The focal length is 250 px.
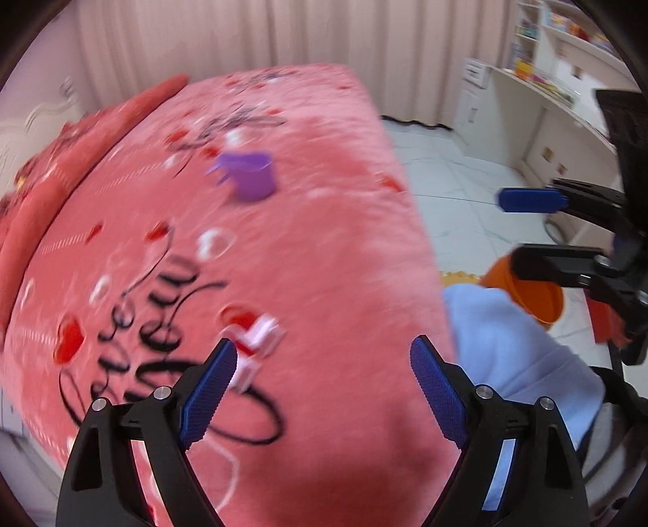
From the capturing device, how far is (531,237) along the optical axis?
972 mm

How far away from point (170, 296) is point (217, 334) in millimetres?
82

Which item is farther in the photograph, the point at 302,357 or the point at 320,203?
the point at 320,203

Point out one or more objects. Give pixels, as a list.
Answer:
- orange bin (539,300)

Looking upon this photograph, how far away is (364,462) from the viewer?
15.5 cm

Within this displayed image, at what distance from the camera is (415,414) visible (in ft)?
0.586

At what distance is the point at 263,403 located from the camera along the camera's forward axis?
0.602 ft

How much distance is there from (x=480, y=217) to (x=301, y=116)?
3.273 feet

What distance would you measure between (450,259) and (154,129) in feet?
4.007

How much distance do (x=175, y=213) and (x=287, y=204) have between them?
0.178m

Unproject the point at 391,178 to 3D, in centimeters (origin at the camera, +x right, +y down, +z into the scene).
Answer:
(11.1, -16.0, 36.4)

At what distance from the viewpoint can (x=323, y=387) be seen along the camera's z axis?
19.0 cm

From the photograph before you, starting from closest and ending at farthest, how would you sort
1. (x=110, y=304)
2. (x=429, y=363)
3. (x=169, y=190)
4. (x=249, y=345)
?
(x=429, y=363) < (x=249, y=345) < (x=110, y=304) < (x=169, y=190)

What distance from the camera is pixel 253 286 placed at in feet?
0.810

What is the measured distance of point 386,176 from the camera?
36.2 cm

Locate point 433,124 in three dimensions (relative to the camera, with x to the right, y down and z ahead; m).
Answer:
(0.877, -1.218, 1.544)

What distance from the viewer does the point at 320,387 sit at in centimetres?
19.0

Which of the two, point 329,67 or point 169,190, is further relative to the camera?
point 329,67
